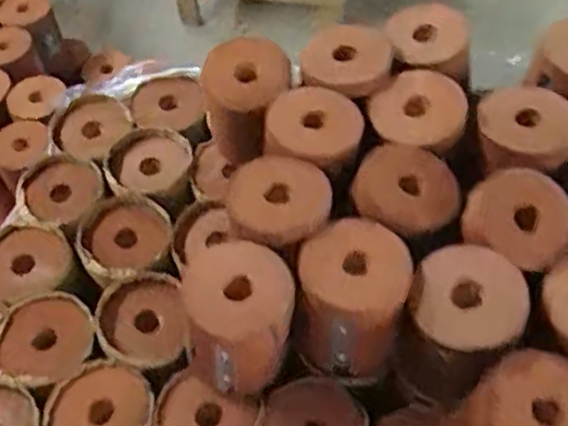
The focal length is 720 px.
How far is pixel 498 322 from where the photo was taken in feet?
1.605

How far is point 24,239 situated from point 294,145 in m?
0.267

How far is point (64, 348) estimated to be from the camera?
0.601m

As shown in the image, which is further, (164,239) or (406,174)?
(164,239)

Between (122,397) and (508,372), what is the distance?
1.027 ft

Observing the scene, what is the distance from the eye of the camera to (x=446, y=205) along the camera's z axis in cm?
54.6

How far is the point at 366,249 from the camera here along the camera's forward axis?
523 mm

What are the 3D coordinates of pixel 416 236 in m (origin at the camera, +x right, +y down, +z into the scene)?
(0.098, 0.017, 0.530)

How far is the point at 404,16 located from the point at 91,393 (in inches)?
16.97

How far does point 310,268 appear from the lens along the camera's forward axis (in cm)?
51.0

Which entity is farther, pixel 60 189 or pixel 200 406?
pixel 60 189

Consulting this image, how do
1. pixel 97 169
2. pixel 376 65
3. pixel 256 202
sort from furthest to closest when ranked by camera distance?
pixel 97 169 → pixel 376 65 → pixel 256 202

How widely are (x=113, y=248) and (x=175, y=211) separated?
0.066 m

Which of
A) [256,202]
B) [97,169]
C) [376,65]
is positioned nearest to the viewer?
[256,202]

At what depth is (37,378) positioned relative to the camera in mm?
576

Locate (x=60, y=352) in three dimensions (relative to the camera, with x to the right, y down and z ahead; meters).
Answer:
(-0.188, 0.118, 0.599)

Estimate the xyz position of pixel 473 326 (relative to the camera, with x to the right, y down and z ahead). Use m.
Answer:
(0.129, 0.077, 0.493)

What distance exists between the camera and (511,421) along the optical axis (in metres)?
0.457

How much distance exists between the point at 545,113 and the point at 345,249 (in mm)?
208

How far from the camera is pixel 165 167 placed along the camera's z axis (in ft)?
2.306

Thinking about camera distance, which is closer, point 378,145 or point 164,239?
point 378,145

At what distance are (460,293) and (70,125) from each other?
1.435 ft

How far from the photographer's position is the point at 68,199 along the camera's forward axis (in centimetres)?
69.0
